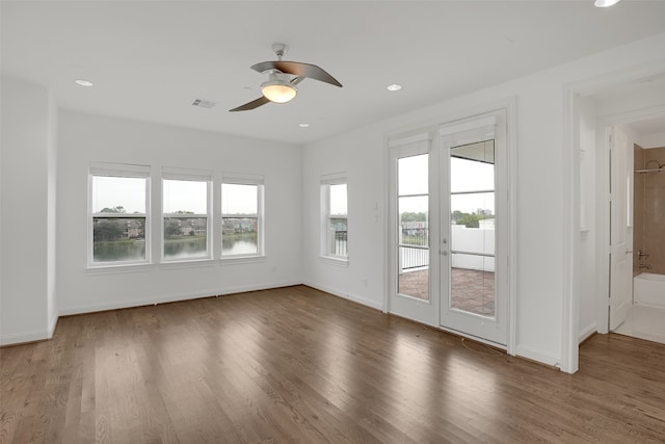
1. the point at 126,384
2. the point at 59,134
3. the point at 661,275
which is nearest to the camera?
the point at 126,384

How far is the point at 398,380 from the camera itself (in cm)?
299

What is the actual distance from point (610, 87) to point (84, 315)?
6.82 meters

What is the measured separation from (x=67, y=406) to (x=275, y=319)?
248cm

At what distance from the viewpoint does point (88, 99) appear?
14.2ft

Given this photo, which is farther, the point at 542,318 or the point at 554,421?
the point at 542,318

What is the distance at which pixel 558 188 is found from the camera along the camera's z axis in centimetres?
325

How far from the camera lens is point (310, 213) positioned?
275 inches

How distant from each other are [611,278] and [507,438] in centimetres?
313

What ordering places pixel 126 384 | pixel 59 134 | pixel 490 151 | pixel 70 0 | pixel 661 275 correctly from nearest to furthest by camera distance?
pixel 70 0
pixel 126 384
pixel 490 151
pixel 59 134
pixel 661 275

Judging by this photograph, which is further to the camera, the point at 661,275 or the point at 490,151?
the point at 661,275

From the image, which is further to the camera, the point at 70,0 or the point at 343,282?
the point at 343,282

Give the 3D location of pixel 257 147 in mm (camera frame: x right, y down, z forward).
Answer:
(-1457, -1446, 6598)

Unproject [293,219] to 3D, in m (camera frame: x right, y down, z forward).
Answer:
(-0.81, -0.04, 7.10)

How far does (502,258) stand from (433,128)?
6.03 ft

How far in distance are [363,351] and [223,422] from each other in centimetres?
164

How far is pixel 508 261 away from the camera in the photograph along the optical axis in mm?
3639

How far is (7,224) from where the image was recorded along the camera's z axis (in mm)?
3742

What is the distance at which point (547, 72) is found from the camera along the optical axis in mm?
3324

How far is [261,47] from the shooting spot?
2.94 metres

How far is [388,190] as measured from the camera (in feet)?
16.6

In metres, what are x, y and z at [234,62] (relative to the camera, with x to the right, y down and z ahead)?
(-0.94, -1.52, 3.26)

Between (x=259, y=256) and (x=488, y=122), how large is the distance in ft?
15.2
